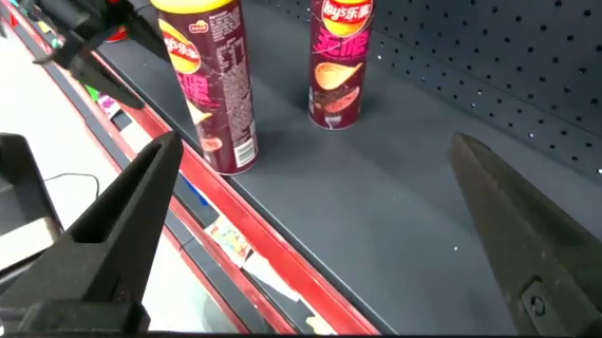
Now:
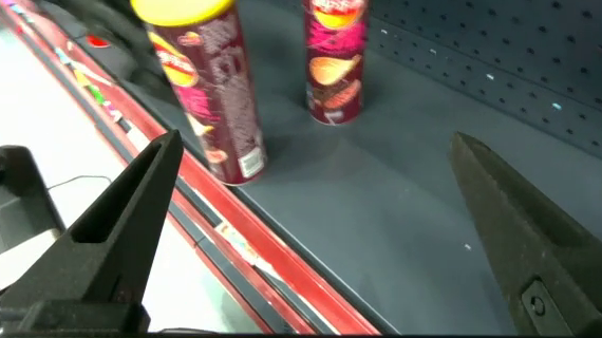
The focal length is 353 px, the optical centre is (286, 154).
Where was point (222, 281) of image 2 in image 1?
[205, 285]
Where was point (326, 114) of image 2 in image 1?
[326, 118]
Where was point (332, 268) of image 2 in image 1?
[327, 264]
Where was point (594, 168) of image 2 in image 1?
[573, 182]
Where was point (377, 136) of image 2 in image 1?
[373, 142]
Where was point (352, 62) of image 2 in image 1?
[354, 69]
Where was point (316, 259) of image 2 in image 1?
[311, 254]
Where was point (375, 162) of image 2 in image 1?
[370, 166]
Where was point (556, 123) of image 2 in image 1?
[540, 138]
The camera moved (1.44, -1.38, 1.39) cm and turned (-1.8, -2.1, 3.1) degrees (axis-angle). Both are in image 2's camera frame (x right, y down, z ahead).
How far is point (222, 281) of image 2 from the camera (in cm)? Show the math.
Same point in image 1: (205, 285)
Lens distortion: small
With the camera's turn undone = (205, 285) rotated by (1.8, 2.1, -3.1) degrees = (226, 275)
Disparity in y = 275 - 281 = -6 px, too small to triangulate
Depth ≈ 120.1 cm
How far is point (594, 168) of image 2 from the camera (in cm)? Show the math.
Same point in image 1: (573, 182)
Lens distortion: small
With the camera's turn undone = (573, 182) rotated by (1.8, 2.1, -3.1) degrees = (596, 155)
Disparity in y = 155 - 168 = -13 px
Pixels from centre = 155 - 154 = 1 px
Depth = (focal length * move down - pixels from centre * move ahead) / disparity = (353 * (-1.38) - 1 * 1.39) / (-13) = (-487.14 - 1.39) / (-13) = -488.53 / (-13) = 37.6 cm
